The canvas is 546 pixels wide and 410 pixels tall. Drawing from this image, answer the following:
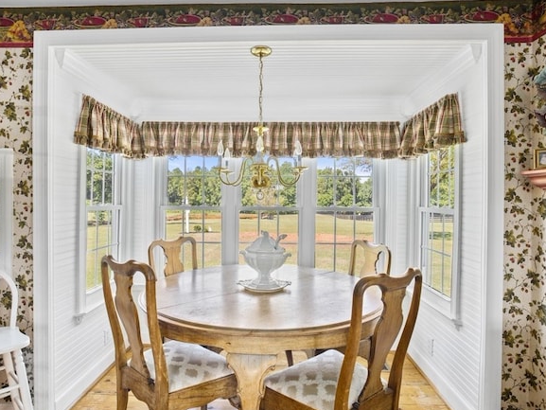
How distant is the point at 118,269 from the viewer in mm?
1670

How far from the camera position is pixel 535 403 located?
6.88ft

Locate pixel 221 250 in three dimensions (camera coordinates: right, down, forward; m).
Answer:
(-0.52, 0.46, 3.69)

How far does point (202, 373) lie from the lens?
181cm

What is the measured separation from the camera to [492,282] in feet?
6.90

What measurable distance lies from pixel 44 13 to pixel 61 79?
0.38 metres

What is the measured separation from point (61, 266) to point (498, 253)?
270 centimetres

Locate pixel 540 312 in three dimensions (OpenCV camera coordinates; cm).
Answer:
(150, 61, 207)

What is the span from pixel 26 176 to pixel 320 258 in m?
2.57

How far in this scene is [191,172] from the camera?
12.4ft

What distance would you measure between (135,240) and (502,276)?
3075mm

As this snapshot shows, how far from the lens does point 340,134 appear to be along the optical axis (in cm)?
351

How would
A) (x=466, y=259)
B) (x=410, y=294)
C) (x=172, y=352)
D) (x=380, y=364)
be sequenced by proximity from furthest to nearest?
(x=410, y=294) → (x=466, y=259) → (x=172, y=352) → (x=380, y=364)

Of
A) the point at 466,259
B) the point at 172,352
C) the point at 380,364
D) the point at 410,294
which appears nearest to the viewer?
the point at 380,364

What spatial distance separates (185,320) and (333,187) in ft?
7.88

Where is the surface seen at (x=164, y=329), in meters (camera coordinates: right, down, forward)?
(-0.51, 0.58, 1.71)

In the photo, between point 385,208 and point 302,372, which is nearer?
point 302,372

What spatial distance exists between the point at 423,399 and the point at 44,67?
3368 millimetres

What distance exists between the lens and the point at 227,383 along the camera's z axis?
6.03ft

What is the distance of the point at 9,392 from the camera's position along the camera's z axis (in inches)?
80.6

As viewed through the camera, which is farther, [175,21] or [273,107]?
[273,107]

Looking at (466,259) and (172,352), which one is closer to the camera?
(172,352)

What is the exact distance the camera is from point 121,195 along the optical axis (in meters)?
3.49
